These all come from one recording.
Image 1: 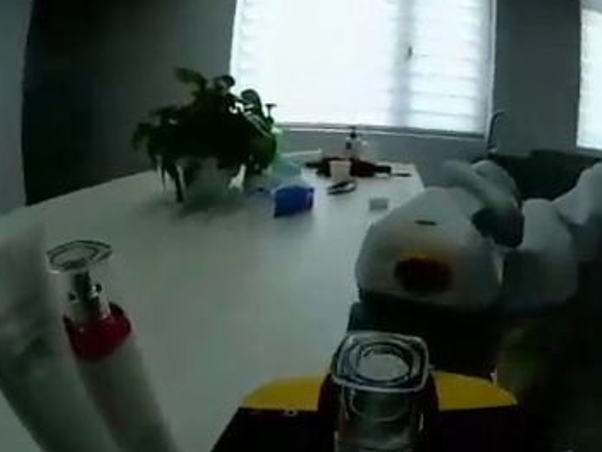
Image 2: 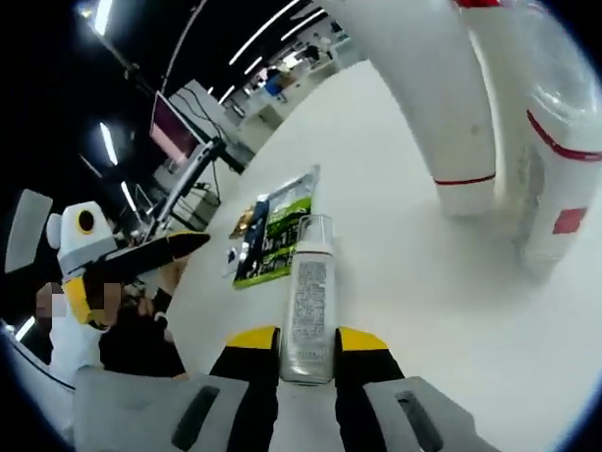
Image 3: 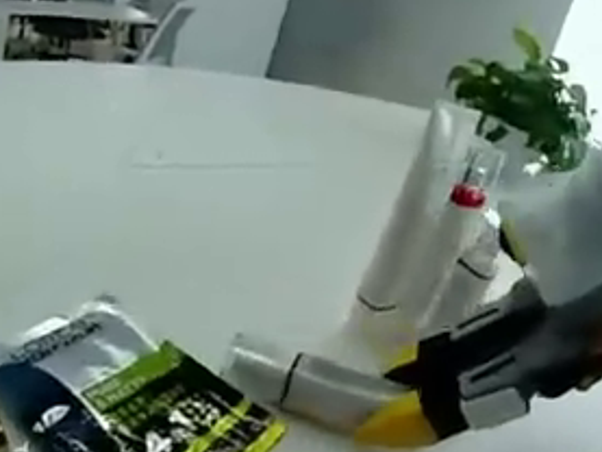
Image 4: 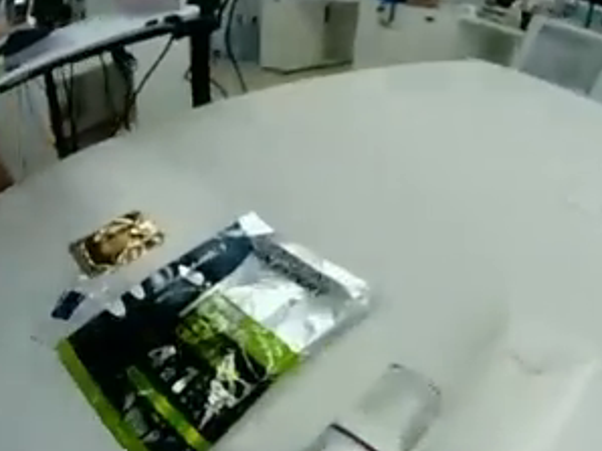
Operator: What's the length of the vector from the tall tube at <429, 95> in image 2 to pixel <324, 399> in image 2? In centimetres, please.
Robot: That's roughly 17.0 centimetres.
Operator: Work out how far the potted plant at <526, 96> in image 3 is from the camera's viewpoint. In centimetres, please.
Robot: The depth is 93.9 centimetres.
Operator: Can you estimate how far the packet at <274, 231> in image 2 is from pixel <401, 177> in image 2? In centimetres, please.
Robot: Straight line: 15.4 centimetres.
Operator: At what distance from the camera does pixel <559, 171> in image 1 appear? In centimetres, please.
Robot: 148.8 centimetres or so.
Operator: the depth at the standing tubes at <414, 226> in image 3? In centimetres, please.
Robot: Close to 30.2 centimetres.
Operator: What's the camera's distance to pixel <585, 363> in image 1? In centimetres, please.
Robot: I'd estimate 18.8 centimetres.
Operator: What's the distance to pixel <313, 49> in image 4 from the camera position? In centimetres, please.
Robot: The camera is 368.4 centimetres from pixel <313, 49> in image 4.
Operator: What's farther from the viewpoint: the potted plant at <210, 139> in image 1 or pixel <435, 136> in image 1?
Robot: I'd go with pixel <435, 136> in image 1.
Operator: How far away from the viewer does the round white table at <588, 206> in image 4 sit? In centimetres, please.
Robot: Maybe 33.8 centimetres.
